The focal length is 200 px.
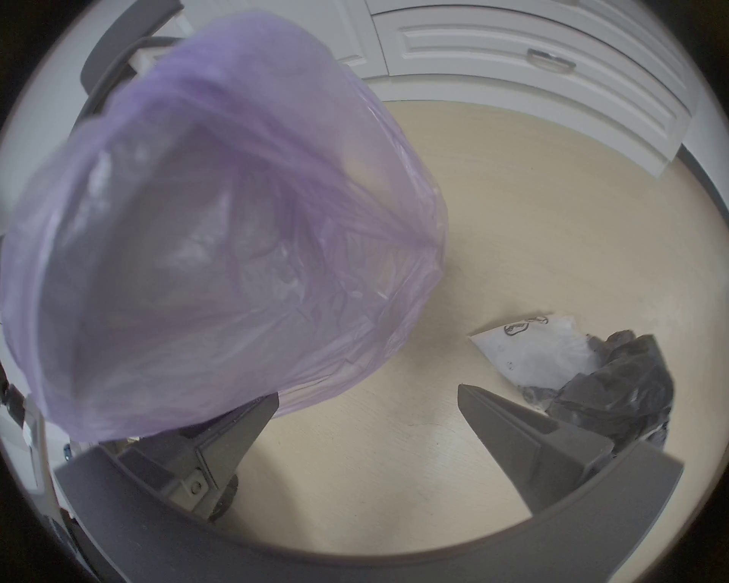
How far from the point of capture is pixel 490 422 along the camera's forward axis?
0.204ft

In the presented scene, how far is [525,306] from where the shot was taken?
0.192 meters

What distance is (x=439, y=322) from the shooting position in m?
0.219

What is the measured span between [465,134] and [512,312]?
1.207 feet

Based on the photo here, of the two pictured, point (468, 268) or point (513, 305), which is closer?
point (513, 305)

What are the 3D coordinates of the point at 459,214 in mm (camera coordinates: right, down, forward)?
(138, -111, 257)

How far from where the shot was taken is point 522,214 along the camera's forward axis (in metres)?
0.226

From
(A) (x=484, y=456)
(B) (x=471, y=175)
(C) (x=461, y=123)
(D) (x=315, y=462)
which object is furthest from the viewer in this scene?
(C) (x=461, y=123)

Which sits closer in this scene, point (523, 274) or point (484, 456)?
point (484, 456)

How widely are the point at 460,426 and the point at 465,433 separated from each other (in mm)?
10

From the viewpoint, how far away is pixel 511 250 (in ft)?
0.714

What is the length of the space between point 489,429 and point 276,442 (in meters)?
0.281

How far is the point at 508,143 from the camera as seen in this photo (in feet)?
0.901

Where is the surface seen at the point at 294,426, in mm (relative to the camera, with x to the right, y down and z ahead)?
(-92, 178, 223)

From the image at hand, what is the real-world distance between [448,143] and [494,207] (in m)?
0.184

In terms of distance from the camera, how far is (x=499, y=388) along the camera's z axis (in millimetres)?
173

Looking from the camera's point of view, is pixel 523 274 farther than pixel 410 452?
Yes

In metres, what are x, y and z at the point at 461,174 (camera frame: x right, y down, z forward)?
(0.163, -0.196, 0.280)

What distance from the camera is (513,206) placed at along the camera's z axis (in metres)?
0.235

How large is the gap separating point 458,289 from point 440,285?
22 mm

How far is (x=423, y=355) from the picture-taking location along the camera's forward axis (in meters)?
0.212

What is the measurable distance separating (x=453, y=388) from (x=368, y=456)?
125mm

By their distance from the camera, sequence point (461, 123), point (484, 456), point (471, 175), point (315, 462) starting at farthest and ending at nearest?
1. point (461, 123)
2. point (471, 175)
3. point (315, 462)
4. point (484, 456)
